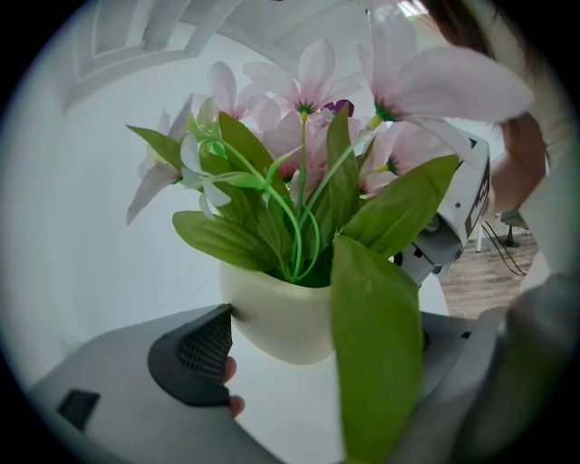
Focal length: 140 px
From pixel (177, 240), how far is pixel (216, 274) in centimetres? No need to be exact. The distance from pixel (177, 240) to pixel (216, 274) is 16 centimetres.
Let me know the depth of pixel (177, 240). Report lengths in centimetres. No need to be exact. The range from the camera to pixel (177, 240) is 33 centimetres.
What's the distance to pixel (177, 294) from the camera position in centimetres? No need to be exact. The camera is separated from pixel (177, 294) by 31 centimetres.
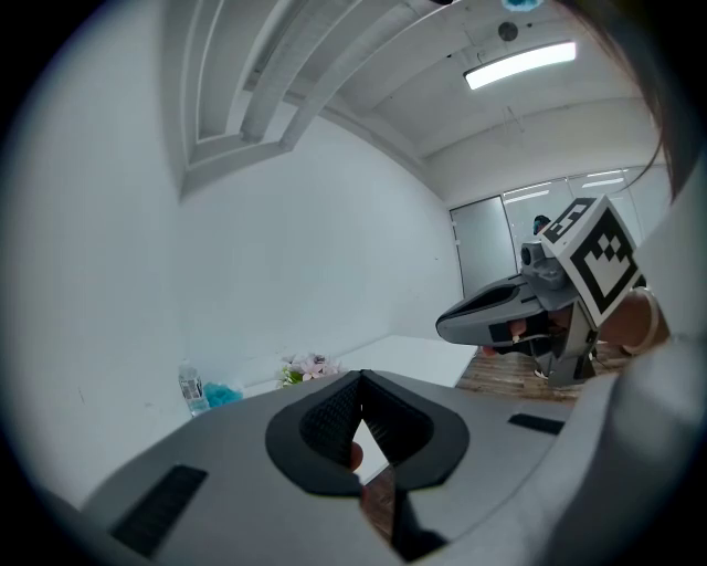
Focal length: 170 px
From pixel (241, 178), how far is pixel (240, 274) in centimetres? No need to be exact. The distance from pixel (241, 178) to pixel (240, 274) is 46 centimetres.
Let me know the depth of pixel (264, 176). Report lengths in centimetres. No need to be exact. The range from the camera to pixel (264, 176) is 69 centimetres.
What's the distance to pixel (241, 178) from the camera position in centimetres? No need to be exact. The camera is separated from pixel (241, 178) by 62 centimetres.
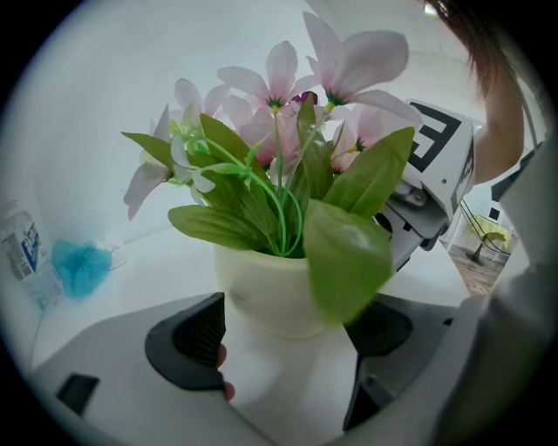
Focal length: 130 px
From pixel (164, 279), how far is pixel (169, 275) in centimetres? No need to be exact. The distance from pixel (164, 279) to pixel (169, 275) is 1 centimetre.
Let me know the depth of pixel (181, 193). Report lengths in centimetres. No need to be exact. The range from the camera to pixel (181, 193) is 29 centimetres.
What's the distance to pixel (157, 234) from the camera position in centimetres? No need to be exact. The camera is separated from pixel (157, 234) by 23 centimetres.
